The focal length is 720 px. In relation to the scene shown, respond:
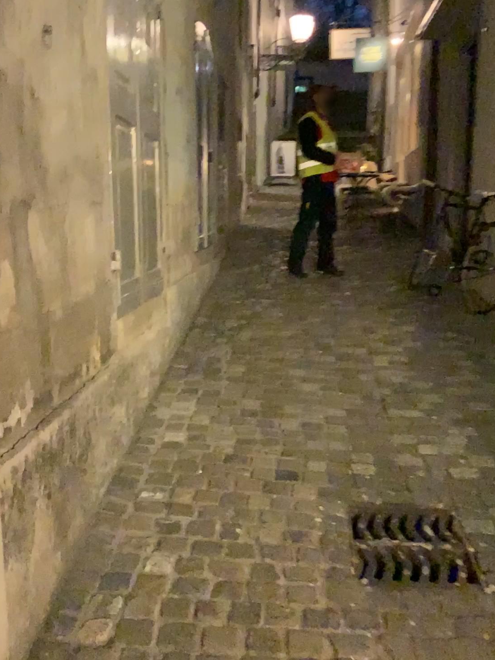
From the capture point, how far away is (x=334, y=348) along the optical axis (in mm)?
4480

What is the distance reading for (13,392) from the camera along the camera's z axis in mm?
1767

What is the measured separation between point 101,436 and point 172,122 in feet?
8.04

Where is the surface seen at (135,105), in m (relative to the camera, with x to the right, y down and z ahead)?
(-0.48, -0.96, 3.09)

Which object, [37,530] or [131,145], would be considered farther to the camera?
[131,145]

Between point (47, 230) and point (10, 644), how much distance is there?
3.59 feet

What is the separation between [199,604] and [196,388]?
69.6 inches

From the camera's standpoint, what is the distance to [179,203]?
15.8ft

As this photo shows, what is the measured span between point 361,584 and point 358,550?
191 millimetres

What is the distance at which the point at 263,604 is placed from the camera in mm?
1998

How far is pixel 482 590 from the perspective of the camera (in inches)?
81.9

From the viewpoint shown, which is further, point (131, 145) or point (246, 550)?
point (131, 145)

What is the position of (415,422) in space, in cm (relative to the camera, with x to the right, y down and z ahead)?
(79, 43, 335)

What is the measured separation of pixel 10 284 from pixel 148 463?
50.0 inches

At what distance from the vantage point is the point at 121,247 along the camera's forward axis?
2.89m

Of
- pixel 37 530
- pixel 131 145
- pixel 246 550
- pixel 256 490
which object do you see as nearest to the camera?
pixel 37 530

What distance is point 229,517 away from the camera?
2.47 meters

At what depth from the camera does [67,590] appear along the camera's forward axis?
2012mm

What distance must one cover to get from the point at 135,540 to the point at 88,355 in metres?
0.64

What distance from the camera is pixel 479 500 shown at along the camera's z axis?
2.62m

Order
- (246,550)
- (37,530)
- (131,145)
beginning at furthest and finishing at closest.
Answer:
(131,145), (246,550), (37,530)

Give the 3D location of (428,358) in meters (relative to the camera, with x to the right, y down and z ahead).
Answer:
(1.08, 0.17, 4.27)
